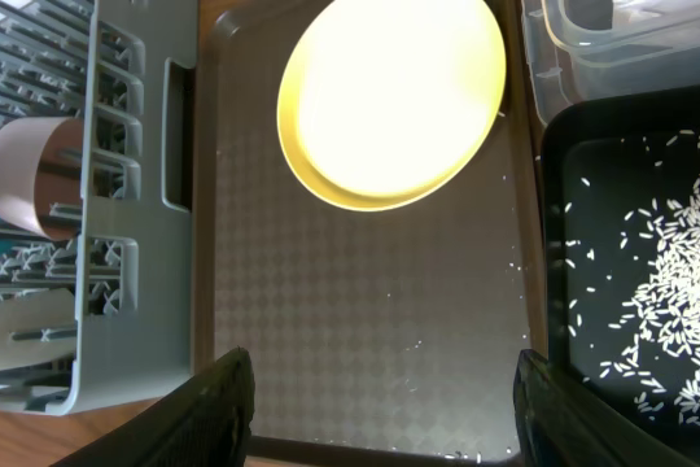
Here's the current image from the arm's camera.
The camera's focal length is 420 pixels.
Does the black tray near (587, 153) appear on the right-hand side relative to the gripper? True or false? True
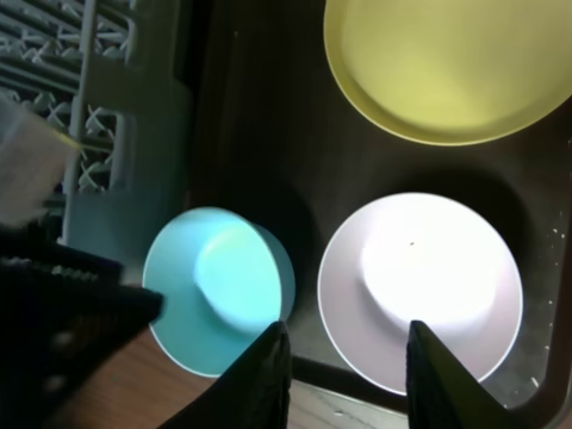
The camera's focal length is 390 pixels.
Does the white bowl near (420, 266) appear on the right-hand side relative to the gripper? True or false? True
